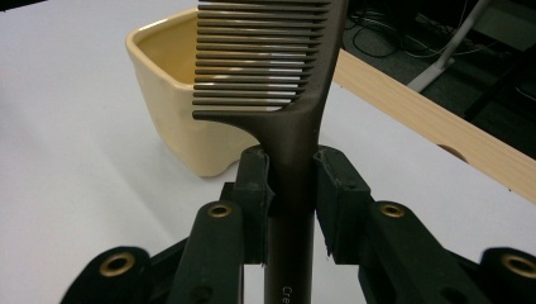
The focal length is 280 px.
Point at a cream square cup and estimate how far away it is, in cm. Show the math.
Pixel: (207, 143)
Edges: (155, 23), (222, 170)
Apparent size = sqrt((222 - 155)^2 + (170 - 23)^2) = 162 px
True size ≈ 12.5 cm
Depth = focal length * true size / apparent size = 280 * 12.5 / 162 = 21.6 cm
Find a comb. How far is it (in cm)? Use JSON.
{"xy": [268, 41], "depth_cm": 9.4}
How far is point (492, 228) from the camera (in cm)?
24.2
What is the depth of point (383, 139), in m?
0.29
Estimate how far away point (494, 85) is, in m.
0.86
